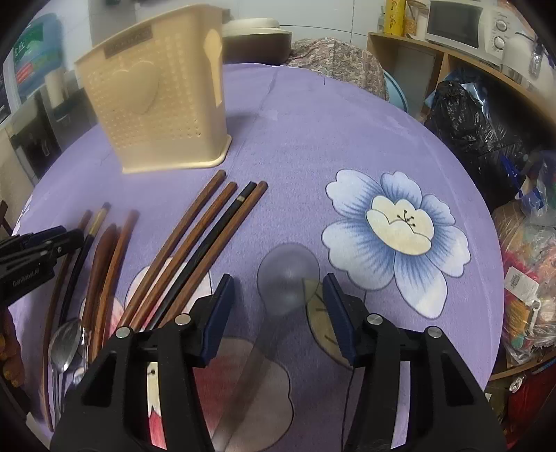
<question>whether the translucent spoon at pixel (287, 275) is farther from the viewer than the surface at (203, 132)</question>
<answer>no</answer>
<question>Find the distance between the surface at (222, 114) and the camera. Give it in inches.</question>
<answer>approximately 7.5 in</answer>
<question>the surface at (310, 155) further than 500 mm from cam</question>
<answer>no</answer>
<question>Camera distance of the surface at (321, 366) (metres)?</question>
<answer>approximately 0.095 m</answer>
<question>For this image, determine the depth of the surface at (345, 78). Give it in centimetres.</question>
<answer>approximately 59.9 cm</answer>
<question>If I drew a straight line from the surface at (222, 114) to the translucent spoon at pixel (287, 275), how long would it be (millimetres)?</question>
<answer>approximately 167 mm</answer>
